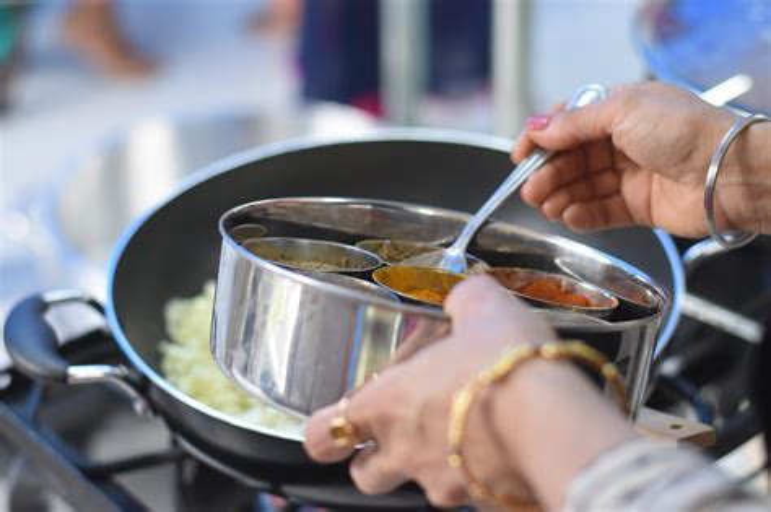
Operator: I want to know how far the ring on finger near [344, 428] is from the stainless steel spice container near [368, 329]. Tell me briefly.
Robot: Just about 3.9 cm.
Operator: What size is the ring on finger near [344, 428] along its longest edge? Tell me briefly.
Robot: Around 1.8 cm long.
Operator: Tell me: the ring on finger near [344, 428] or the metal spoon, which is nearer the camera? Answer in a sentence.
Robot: The ring on finger is nearer.
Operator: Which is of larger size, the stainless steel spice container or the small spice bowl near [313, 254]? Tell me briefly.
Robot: In real life, the stainless steel spice container.
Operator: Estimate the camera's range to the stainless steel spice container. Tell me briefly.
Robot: Looks like 64.4 cm.
